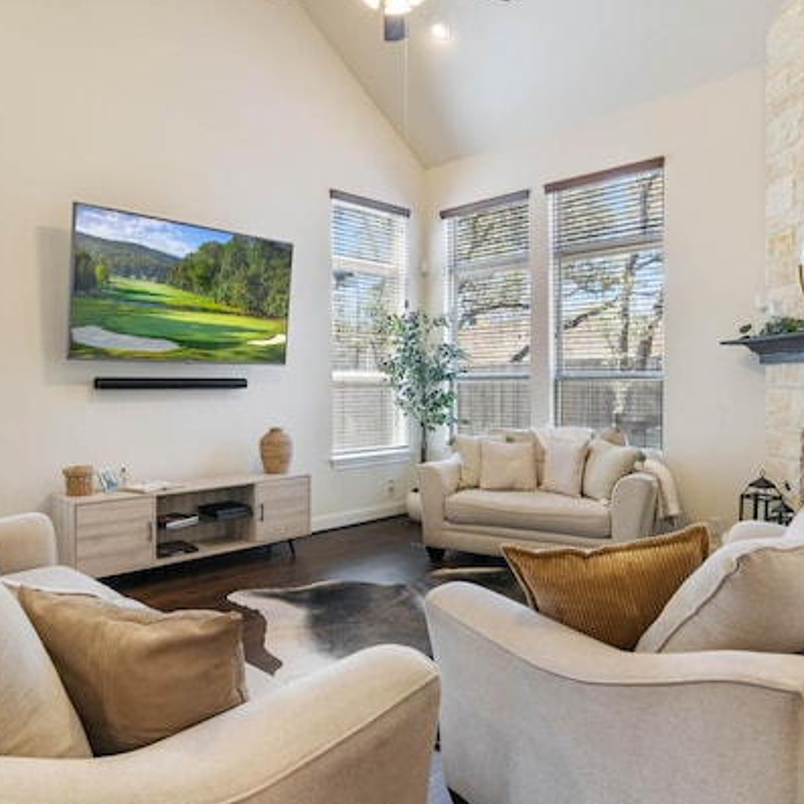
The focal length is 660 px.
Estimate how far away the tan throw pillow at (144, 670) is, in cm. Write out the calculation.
Edge pixels: (16, 597), (243, 625)
Physical size ≈ 35.5 cm
Apparent size = √((243 - 16)² + (625 - 597)²) = 229 px
Distance from the camera = focal length × physical size / apparent size = 660 × 35.5 / 229 = 102.3 cm
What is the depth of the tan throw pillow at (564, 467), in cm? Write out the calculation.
Edge pixels: (564, 437), (564, 495)
Physical size ≈ 38.0 cm
Apparent size = 495 - 437 = 58 px
Distance from the camera = focal length × physical size / apparent size = 660 × 38.0 / 58 = 432.4 cm
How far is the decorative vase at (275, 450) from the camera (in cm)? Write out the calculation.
Edge pixels: (275, 426), (275, 474)
Physical size ≈ 33.5 cm
Apparent size = 474 - 426 = 48 px
Distance from the camera = focal length × physical size / apparent size = 660 × 33.5 / 48 = 460.6 cm
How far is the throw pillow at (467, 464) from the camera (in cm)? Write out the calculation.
Edge pixels: (466, 434), (468, 488)
Physical size ≈ 37.4 cm
Apparent size = √((468 - 466)² + (488 - 434)²) = 54 px
Distance from the camera = focal length × physical size / apparent size = 660 × 37.4 / 54 = 457.1 cm
